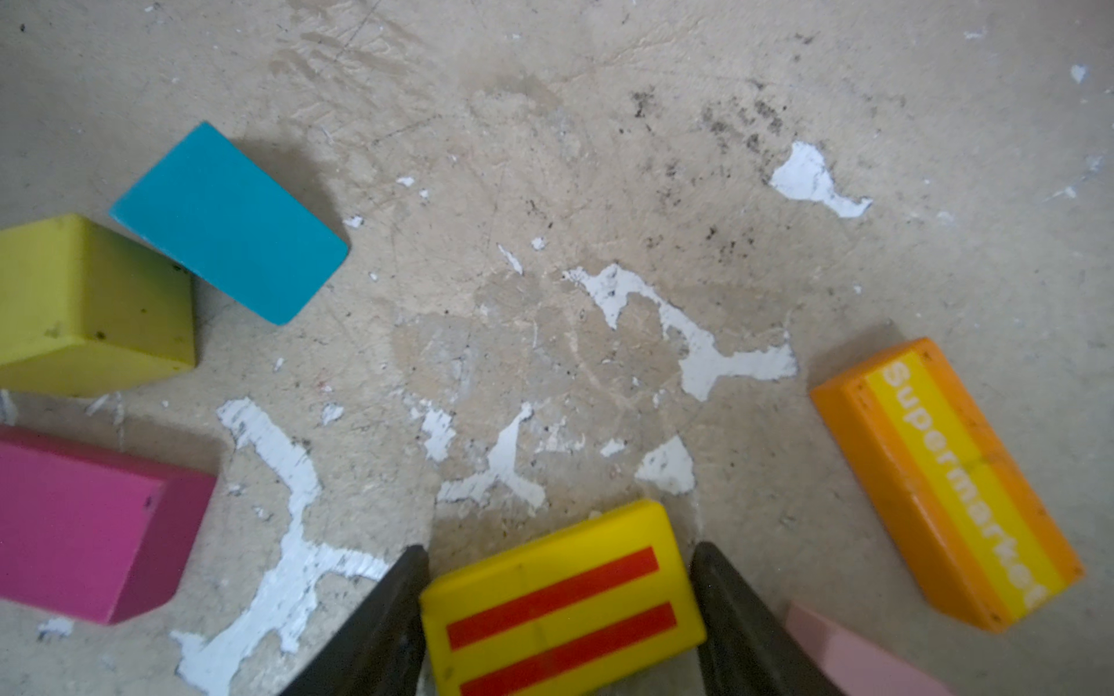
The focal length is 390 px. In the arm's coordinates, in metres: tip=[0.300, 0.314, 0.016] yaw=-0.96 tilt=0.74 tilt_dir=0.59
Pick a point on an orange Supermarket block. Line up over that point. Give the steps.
Orange Supermarket block: at (947, 482)
Spot straight below the gripper: (551, 569)
Error right in the picture ≈ 0.093 m
Error up in the picture ≈ 0.018 m
Picture right, in the arm's axes = (cos(yaw), sin(yaw)) = (cos(-0.96), sin(-0.96)) = (0.574, -0.819)
Picture up, in the arm's axes = (-sin(yaw), cos(yaw)) = (0.819, 0.574)
Move = error right × picture right + error up × picture up = 0.093 × (0.574, -0.819) + 0.018 × (0.819, 0.574) = (0.068, -0.066) m
New position = tip + move = (0.300, 0.314) + (0.068, -0.066) = (0.368, 0.248) m
Length of the move = √(0.068² + (-0.066)²) = 0.095 m
Lined up before moving (within 0.02 m)? 0.095 ≥ 0.02, so no
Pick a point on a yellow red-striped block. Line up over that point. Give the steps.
Yellow red-striped block: at (561, 601)
Spot straight below the gripper: (551, 569)
Error right in the picture ≈ 0.002 m
Error up in the picture ≈ -0.003 m
Picture right, in the arm's axes = (cos(yaw), sin(yaw)) = (cos(-0.96), sin(-0.96)) = (0.574, -0.819)
Picture up, in the arm's axes = (-sin(yaw), cos(yaw)) = (0.819, 0.574)
Move = error right × picture right + error up × picture up = 0.002 × (0.574, -0.819) + (-0.003) × (0.819, 0.574) = (-0.001, -0.003) m
New position = tip + move = (0.300, 0.314) + (-0.001, -0.003) = (0.299, 0.311) m
Length of the move = √((-0.001)² + (-0.003)²) = 0.003 m
Lined up before moving (within 0.02 m)? 0.003 < 0.02, so yes
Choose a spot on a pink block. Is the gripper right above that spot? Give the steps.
Pink block: at (845, 656)
Spot straight below the gripper: (551, 569)
Error right in the picture ≈ 0.063 m
Error up in the picture ≈ -0.015 m
Picture right, in the arm's axes = (cos(yaw), sin(yaw)) = (cos(-0.96), sin(-0.96)) = (0.574, -0.819)
Picture up, in the arm's axes = (-sin(yaw), cos(yaw)) = (0.819, 0.574)
Move = error right × picture right + error up × picture up = 0.063 × (0.574, -0.819) + (-0.015) × (0.819, 0.574) = (0.024, -0.060) m
New position = tip + move = (0.300, 0.314) + (0.024, -0.060) = (0.324, 0.254) m
Length of the move = √(0.024² + (-0.060)²) = 0.065 m
Lined up (within 0.02 m)? 0.065 ≥ 0.02, so no
